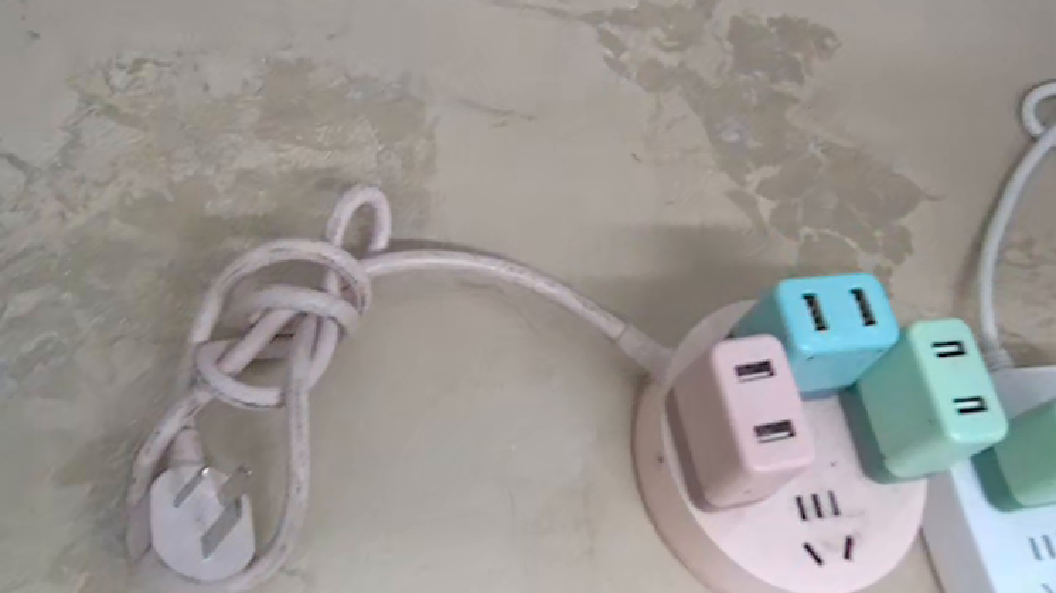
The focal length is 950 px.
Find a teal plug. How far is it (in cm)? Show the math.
Pixel: (925, 421)
Edge pixels: (852, 426), (987, 373)
Size in the image = √((987 − 852)² + (426 − 373)²) = 145 px
Real size ≈ 4.6 cm
Depth = focal length × real size ÷ size in the image = 950 × 4.6 ÷ 145 = 30.1 cm
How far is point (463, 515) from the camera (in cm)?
32.7
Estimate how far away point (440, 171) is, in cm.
38.9
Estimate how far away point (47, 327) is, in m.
0.326
